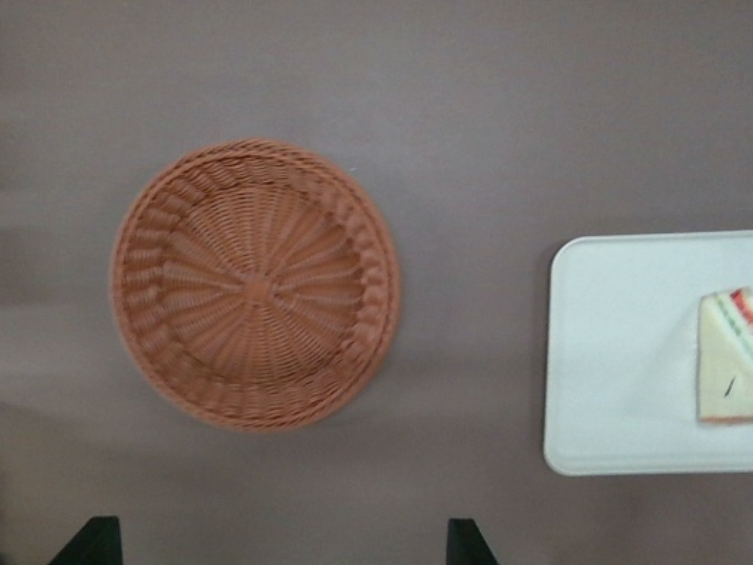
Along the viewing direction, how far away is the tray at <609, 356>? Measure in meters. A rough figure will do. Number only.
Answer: 0.60
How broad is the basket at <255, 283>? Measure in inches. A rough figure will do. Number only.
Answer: 11
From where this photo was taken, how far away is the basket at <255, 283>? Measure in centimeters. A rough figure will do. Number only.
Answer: 59
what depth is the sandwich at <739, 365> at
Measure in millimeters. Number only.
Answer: 598
